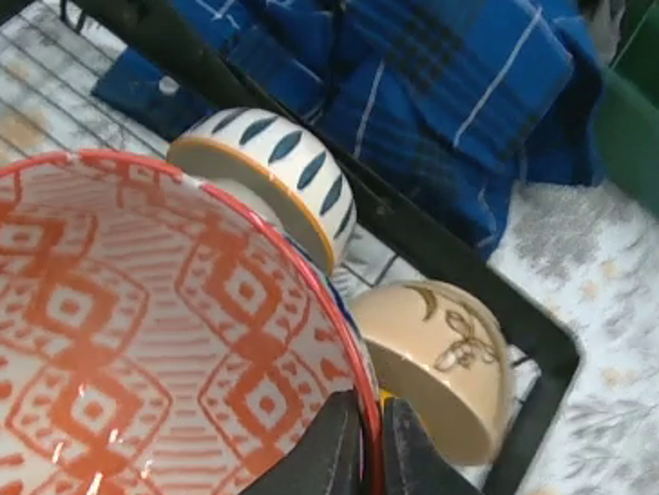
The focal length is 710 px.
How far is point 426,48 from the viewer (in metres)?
0.415

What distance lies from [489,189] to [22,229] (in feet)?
1.123

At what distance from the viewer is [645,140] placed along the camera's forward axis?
20.82 inches

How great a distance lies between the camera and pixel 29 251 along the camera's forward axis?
0.547ft

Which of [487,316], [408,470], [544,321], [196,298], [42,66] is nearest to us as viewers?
[408,470]

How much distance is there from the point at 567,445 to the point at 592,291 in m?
0.120

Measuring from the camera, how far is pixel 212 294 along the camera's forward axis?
177mm

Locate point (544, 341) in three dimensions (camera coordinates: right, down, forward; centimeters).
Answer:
(13.6, 6.0, 44.0)

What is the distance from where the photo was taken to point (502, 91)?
1.429ft

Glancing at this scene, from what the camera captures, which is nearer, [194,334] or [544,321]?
[194,334]

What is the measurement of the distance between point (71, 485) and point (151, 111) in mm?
326

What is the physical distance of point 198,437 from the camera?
7.33 inches

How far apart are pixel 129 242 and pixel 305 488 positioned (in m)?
0.094

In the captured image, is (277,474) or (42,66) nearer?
(277,474)

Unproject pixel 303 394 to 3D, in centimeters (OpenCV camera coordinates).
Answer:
(-0.6, 3.6, 17.4)

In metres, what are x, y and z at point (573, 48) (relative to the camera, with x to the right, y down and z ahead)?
(0.152, -0.124, 0.448)

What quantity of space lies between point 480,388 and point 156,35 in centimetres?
27.7

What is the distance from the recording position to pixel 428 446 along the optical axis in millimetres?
108

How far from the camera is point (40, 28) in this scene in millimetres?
485

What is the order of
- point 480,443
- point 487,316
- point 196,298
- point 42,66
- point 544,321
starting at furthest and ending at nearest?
point 42,66 → point 544,321 → point 487,316 → point 480,443 → point 196,298

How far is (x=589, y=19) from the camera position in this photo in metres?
0.550

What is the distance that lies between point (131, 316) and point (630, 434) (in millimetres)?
406

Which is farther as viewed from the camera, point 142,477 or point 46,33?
point 46,33
